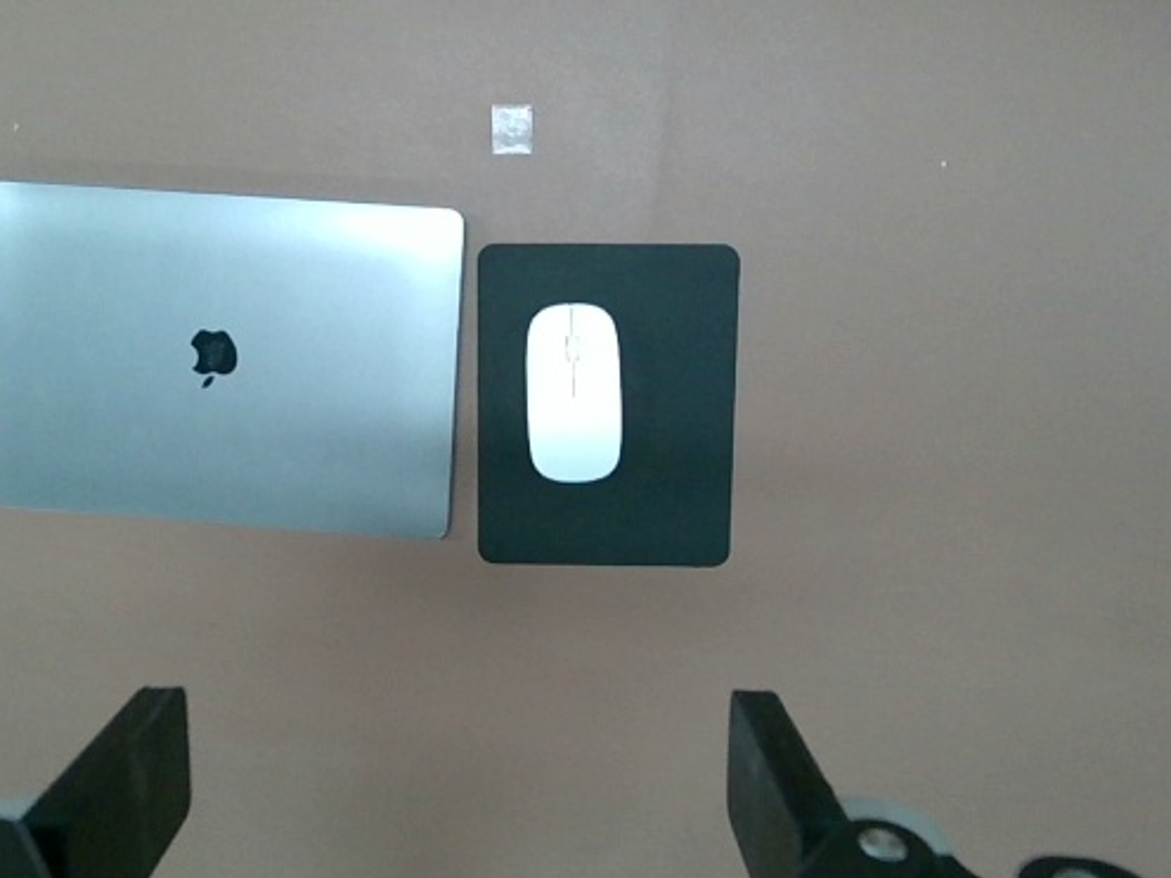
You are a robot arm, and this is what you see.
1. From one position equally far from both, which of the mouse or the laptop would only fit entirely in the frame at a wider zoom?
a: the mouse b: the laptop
b
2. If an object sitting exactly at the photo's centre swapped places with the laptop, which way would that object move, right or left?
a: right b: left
b
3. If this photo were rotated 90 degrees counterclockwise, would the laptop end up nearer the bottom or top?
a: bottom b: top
a
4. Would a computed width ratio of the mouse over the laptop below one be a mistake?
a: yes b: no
b
